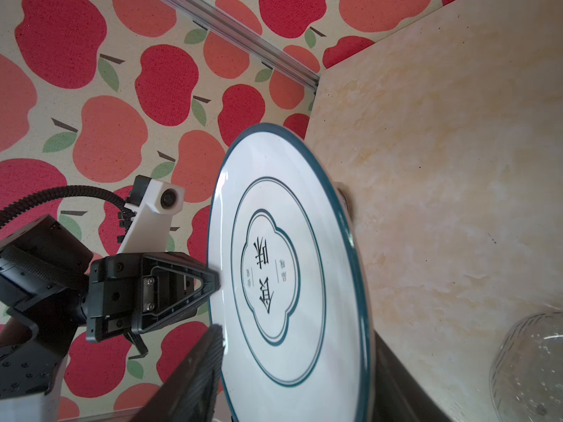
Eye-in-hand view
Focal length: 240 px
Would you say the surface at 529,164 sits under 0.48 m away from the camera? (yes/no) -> yes
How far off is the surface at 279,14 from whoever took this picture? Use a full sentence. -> From the viewpoint of this photo, the surface at 279,14 is 55.6 cm away.
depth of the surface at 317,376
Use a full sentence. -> The distance between the lens and the surface at 317,376 is 10.0 cm.
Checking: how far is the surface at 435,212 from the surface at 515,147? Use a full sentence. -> As the crow flies, the surface at 435,212 to the surface at 515,147 is 11.6 cm.
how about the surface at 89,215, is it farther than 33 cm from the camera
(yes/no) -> yes
